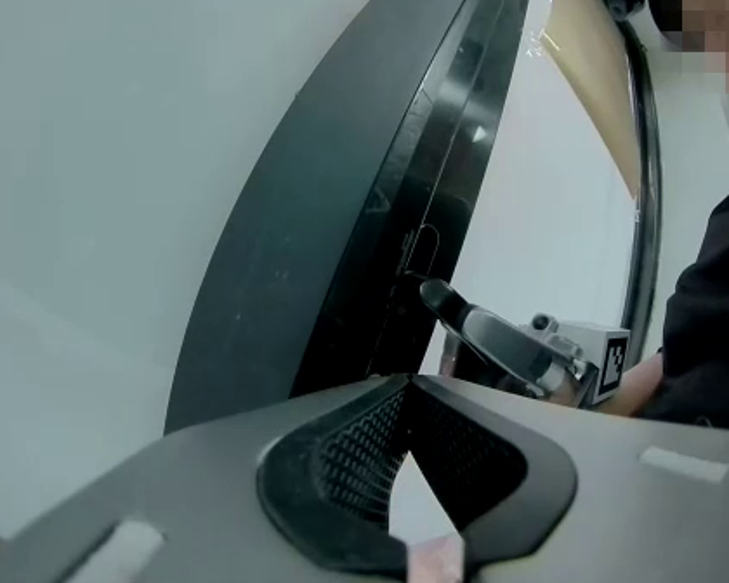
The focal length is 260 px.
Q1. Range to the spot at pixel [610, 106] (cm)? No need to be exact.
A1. 38

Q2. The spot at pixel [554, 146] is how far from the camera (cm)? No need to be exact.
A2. 30

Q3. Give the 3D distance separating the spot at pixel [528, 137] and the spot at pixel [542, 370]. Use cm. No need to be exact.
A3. 30

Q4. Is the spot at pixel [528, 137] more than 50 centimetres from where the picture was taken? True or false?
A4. false

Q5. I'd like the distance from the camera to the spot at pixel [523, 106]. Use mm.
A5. 259

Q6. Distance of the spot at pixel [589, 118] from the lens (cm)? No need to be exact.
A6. 34

